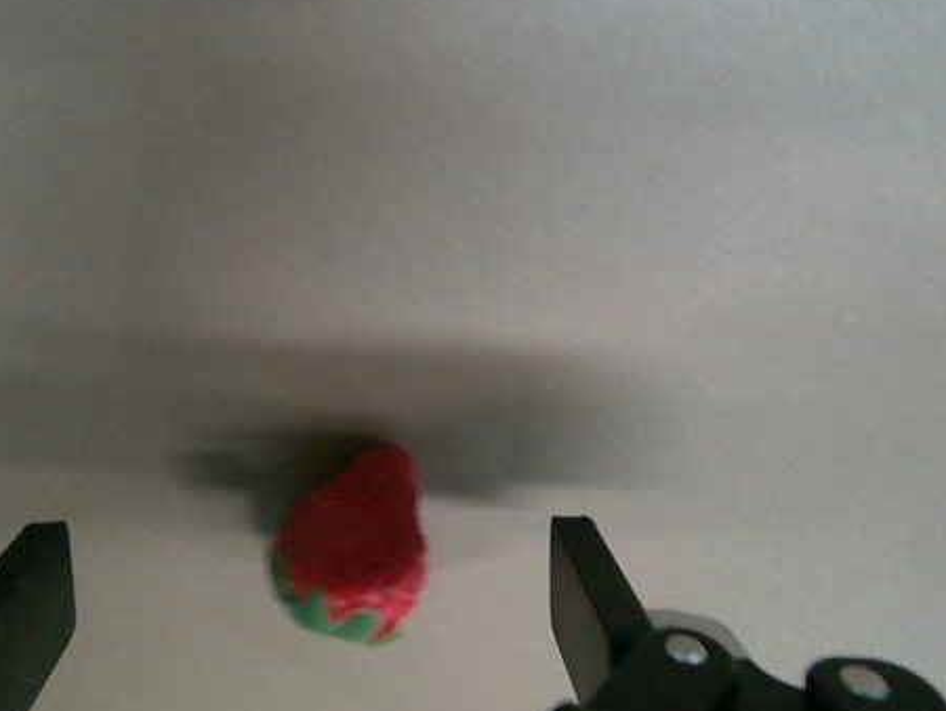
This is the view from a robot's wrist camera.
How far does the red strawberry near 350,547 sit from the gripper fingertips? Something like 14 mm.
